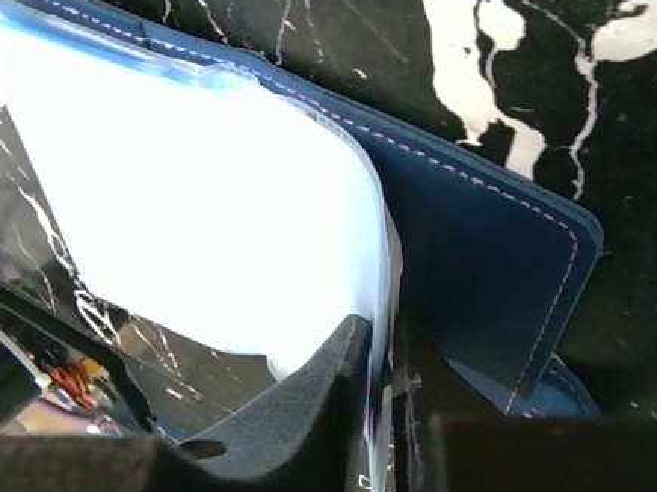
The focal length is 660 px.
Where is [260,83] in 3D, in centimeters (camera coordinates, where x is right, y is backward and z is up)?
(-1.3, -13.3, 3.2)

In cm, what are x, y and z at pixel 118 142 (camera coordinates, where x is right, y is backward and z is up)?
(-5.0, -16.5, 2.5)

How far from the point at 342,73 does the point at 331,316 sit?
65 millimetres

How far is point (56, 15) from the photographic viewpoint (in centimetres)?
15.2

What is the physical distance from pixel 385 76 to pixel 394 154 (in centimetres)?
1.4

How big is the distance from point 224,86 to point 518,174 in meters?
0.062

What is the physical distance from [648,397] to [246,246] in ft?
0.326

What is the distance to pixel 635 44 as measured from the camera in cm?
8.4

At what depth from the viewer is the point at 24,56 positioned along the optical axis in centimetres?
15.7

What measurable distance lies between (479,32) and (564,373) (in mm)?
73

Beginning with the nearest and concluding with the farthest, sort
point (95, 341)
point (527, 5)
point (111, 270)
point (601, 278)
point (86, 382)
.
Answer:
point (527, 5) < point (601, 278) < point (111, 270) < point (95, 341) < point (86, 382)

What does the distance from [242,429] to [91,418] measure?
40.4 centimetres

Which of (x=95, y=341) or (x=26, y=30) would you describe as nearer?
(x=26, y=30)

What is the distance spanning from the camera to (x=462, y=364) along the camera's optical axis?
0.144m

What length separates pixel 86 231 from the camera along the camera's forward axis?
0.202m

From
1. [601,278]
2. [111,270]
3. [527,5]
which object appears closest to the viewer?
[527,5]

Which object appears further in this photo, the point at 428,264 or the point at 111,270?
the point at 111,270

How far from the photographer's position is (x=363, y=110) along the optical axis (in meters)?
0.121

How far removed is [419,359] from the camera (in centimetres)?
10.9

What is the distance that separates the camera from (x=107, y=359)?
1.145 ft

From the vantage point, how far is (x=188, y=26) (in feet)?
0.468

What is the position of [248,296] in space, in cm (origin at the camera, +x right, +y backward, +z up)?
(-2.1, -18.2, -1.4)
